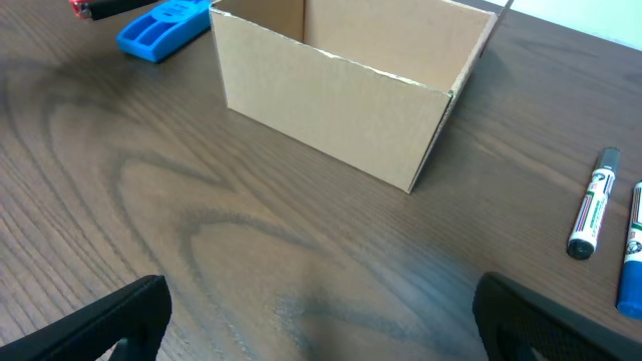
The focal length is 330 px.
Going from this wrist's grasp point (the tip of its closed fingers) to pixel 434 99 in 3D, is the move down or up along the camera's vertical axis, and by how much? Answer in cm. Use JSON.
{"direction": "up", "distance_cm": 8.3}

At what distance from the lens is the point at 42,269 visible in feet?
0.692

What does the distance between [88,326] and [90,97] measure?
329 mm

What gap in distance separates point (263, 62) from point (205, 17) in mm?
205

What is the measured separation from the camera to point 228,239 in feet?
0.766

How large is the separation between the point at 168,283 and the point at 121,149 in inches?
5.36

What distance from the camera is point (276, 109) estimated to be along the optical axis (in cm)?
28.3

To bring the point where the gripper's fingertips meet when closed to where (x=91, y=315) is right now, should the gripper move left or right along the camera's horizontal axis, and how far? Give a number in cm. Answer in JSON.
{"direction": "left", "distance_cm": 4.7}

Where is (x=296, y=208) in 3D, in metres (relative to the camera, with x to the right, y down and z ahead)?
(-0.017, 0.023, 0.254)

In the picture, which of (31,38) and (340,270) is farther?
(31,38)

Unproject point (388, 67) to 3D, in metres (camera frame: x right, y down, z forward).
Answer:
(0.076, -0.120, 0.351)

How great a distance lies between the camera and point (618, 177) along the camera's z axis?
11.66 inches

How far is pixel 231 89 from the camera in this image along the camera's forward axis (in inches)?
11.70

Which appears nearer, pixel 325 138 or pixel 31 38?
pixel 325 138

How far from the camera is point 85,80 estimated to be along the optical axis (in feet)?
1.098

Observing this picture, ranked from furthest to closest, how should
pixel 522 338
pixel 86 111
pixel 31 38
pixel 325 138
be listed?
pixel 31 38 → pixel 86 111 → pixel 325 138 → pixel 522 338

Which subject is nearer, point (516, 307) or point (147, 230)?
point (516, 307)

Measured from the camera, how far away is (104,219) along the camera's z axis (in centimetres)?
23.7

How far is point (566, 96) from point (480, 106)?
11.5 cm

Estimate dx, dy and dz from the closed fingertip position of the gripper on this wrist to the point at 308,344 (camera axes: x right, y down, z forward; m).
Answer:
(-0.006, 0.064, 0.099)

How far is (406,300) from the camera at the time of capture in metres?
0.214

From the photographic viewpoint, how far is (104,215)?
23.9 centimetres

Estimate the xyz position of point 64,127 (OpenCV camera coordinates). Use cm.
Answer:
(-22.9, -4.6, 29.1)

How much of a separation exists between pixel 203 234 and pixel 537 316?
21.1cm

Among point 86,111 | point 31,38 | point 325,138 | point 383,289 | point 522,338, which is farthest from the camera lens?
point 31,38

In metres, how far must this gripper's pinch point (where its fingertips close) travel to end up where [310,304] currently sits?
0.123

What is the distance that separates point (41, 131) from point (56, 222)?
106 mm
